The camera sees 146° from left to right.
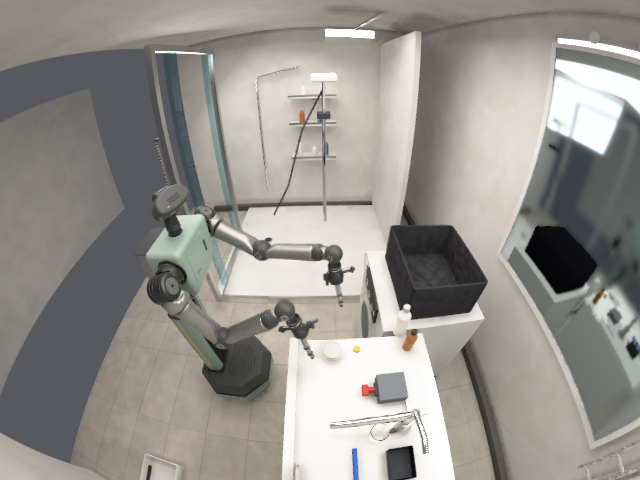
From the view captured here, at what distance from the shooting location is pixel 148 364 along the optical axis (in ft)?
5.700

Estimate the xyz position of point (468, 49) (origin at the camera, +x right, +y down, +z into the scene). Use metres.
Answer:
(1.284, -1.647, 1.463)

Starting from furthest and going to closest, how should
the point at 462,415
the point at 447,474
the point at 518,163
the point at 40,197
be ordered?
the point at 40,197 → the point at 462,415 → the point at 518,163 → the point at 447,474

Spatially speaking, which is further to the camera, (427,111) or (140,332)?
(427,111)

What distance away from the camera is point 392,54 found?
207.1cm

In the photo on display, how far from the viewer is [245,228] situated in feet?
10.913

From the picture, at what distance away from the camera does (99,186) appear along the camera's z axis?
3.348m

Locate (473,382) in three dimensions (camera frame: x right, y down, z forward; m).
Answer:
(1.263, 1.173, 1.570)

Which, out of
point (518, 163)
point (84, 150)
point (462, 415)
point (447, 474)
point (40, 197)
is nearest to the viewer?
point (447, 474)

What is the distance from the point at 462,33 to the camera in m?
1.457

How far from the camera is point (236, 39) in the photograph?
92.57 inches

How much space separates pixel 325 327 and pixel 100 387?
2324mm

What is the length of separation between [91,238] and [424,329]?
16.688 feet

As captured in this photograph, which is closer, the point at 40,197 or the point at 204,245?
the point at 204,245

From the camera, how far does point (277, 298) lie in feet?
7.939

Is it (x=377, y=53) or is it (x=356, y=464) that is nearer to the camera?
(x=356, y=464)

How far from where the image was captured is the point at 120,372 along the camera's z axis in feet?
5.279

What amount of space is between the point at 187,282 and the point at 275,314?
1.271 feet

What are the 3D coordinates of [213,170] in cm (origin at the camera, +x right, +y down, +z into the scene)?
(-161.7, -105.5, 348.9)

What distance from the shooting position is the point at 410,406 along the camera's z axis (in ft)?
2.762

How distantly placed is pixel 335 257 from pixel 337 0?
195.3 cm

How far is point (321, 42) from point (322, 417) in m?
3.532

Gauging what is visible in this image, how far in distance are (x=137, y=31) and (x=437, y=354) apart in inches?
130.02
